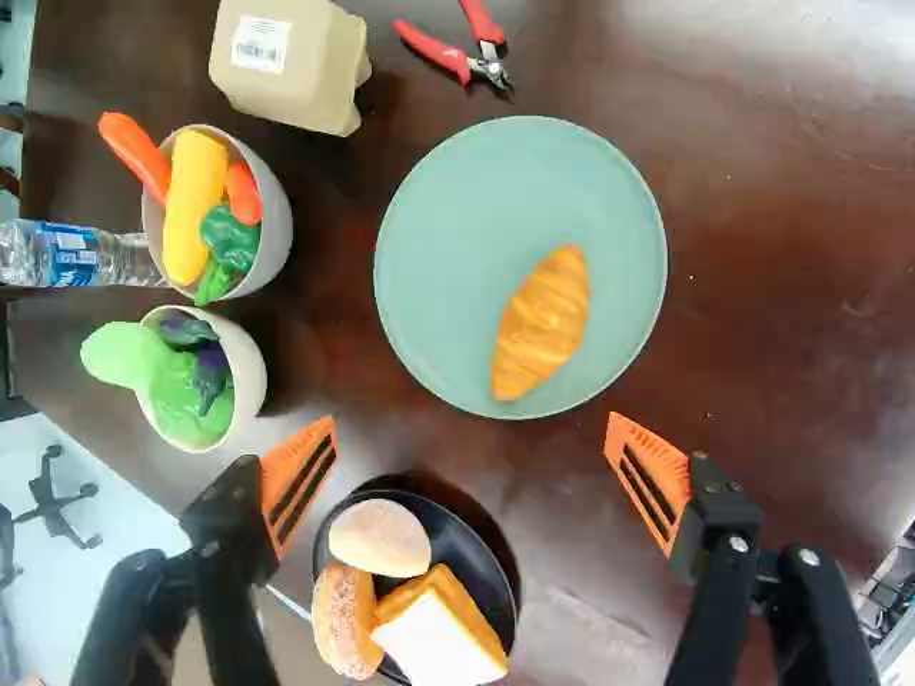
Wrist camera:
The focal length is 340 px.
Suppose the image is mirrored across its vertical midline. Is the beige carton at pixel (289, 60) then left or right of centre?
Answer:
Right.
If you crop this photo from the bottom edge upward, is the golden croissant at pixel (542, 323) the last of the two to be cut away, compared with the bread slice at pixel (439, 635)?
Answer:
Yes.
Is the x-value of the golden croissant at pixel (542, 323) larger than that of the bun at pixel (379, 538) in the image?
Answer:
Yes.
